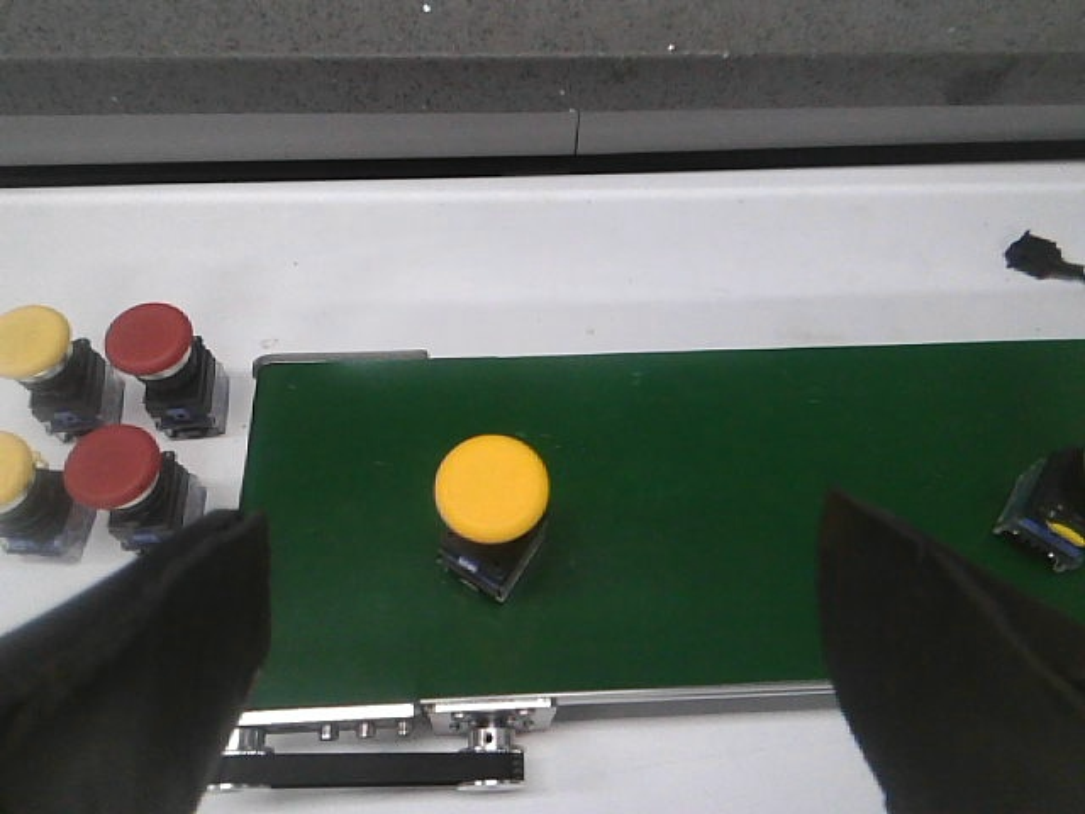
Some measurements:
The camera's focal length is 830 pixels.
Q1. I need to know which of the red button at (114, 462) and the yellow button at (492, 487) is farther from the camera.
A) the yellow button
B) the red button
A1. B

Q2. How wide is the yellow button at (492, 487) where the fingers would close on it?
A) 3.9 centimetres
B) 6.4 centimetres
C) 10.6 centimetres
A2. A

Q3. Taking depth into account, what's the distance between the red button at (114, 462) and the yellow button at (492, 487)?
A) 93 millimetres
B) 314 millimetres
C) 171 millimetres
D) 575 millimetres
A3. C

